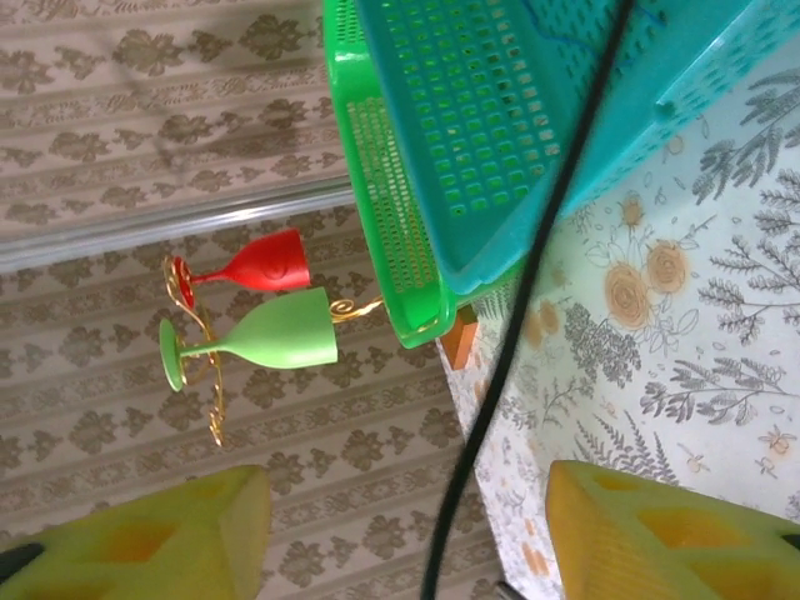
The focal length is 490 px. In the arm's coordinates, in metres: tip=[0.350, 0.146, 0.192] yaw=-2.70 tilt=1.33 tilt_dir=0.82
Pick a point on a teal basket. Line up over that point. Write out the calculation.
Teal basket: pixel (488, 78)
Going straight down, the gripper lands: right of the picture
Offset right in the picture ≈ -0.261 m
Offset up in the picture ≈ -0.038 m
Picture right, in the arm's axes = (cos(yaw), sin(yaw)) = (cos(-2.70), sin(-2.70)) = (-0.904, -0.427)
Picture up, in the arm's axes = (-sin(yaw), cos(yaw)) = (0.427, -0.904)
Move = offset right × picture right + offset up × picture up = -0.261 × (-0.904, -0.427) + (-0.038) × (0.427, -0.904) = (0.220, 0.146) m
Target = tip + move = (0.350, 0.146) + (0.220, 0.146) = (0.570, 0.292) m
Length of the move = √(0.220² + 0.146²) = 0.264 m
Already lined up (within 0.02 m)? 0.264 ≥ 0.02, so no
